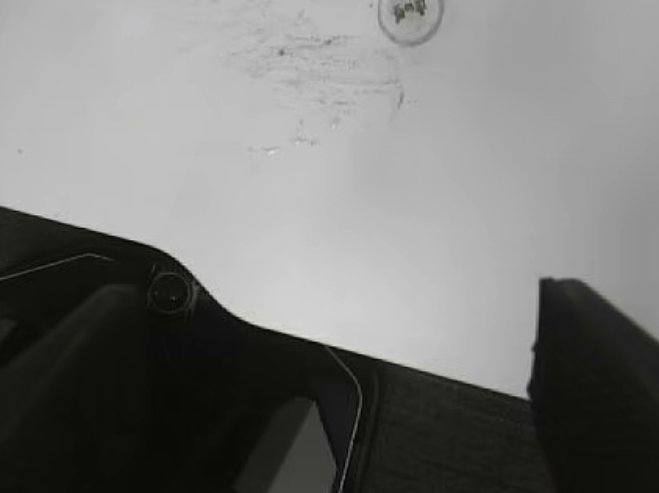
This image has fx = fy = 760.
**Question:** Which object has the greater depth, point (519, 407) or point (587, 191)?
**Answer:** Point (519, 407).

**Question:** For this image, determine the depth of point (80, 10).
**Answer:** 36.9 centimeters.

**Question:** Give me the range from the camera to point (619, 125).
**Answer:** 34.3 centimeters.

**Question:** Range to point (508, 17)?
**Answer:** 34.4 centimeters.

